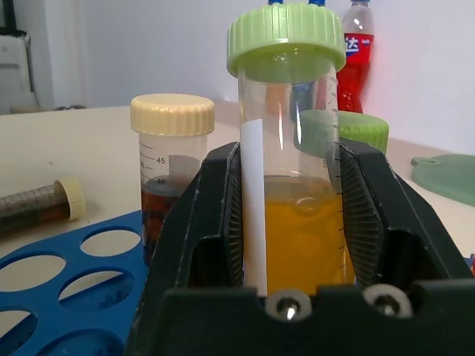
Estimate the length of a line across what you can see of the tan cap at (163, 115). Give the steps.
True span ≈ 3.4 cm
Edges: (131, 115), (213, 115)
Apparent span = 213 − 131 = 82 px
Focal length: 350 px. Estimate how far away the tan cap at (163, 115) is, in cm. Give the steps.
Distance = focal length × true span / apparent span = 350 × 3.4 / 82 = 14.5 cm
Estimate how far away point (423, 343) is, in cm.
5.1
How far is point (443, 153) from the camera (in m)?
0.56
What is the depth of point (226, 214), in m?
0.07
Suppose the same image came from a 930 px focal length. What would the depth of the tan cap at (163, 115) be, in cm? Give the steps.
Distance = focal length × true span / apparent span = 930 × 3.4 / 82 = 38.6 cm
